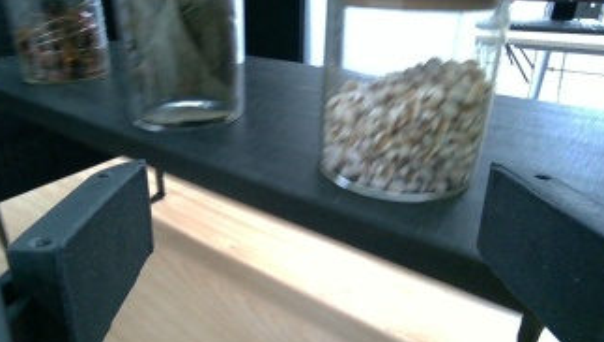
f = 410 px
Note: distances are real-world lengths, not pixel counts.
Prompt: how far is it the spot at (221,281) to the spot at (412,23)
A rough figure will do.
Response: about 35 cm

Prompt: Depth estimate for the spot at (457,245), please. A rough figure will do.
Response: about 13 cm

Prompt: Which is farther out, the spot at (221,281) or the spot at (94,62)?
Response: the spot at (221,281)

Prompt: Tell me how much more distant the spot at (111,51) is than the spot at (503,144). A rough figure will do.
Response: about 19 cm

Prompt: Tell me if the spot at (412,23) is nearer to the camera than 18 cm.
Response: yes

